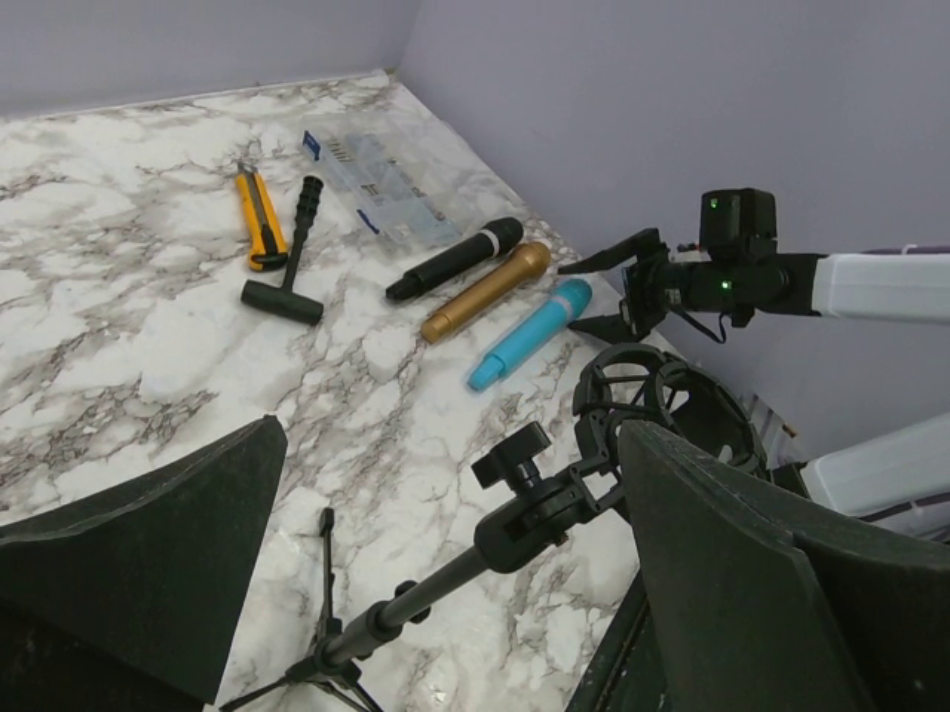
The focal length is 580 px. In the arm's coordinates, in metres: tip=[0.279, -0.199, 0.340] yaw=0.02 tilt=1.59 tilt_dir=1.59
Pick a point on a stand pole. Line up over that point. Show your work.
Stand pole: pixel (400, 601)
Spot straight below the gripper: (244, 689)
Gap right in the image ≈ 0.036 m
Gap up in the image ≈ 0.005 m
Image right, in the arm's axes = (cos(yaw), sin(yaw)) = (cos(0.02), sin(0.02)) = (1.000, 0.020)
Image up, in the arm's axes = (-sin(yaw), cos(yaw)) = (-0.020, 1.000)
Move = gap right × image right + gap up × image up = 0.036 × (1.000, 0.020) + 0.005 × (-0.020, 1.000) = (0.036, 0.006) m
New position = tip + move = (0.279, -0.199) + (0.036, 0.006) = (0.315, -0.193) m
Length of the move = √(0.036² + 0.006²) = 0.036 m
Lined up before the move (within 0.02 m)? 0.036 ≥ 0.02, so no
